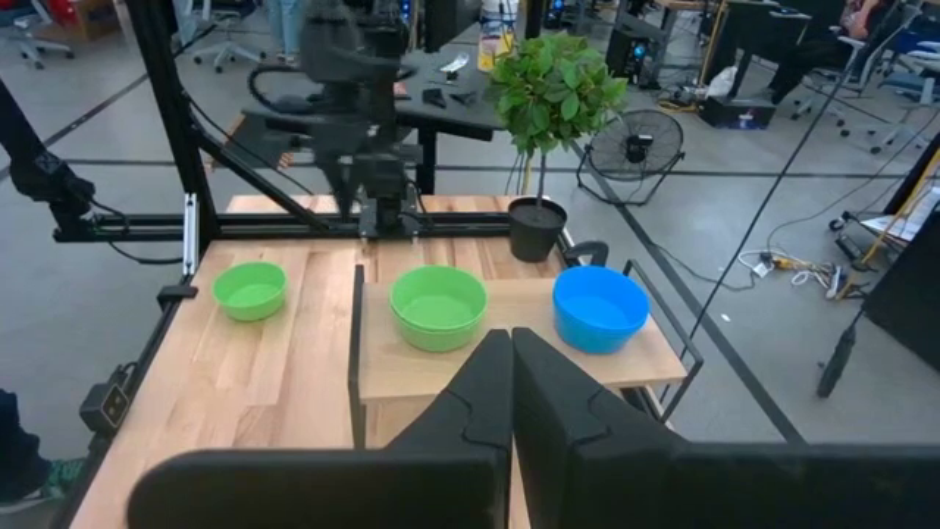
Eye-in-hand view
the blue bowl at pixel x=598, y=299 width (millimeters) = 114
